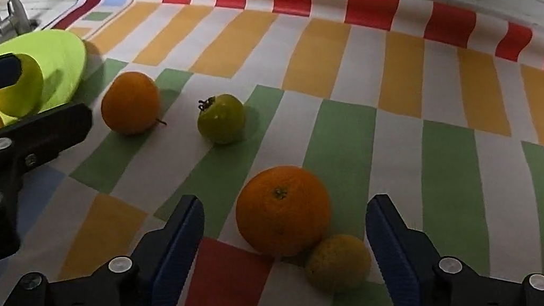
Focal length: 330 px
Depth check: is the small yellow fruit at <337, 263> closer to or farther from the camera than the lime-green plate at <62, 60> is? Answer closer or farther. closer
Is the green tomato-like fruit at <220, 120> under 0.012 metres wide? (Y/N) N
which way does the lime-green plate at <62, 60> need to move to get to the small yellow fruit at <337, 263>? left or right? right
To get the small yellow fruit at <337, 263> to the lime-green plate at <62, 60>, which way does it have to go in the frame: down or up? up
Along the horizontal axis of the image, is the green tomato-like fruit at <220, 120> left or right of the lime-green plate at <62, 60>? right
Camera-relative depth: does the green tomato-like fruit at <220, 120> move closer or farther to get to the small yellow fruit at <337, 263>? closer
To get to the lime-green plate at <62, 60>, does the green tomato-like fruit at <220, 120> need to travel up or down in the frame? up
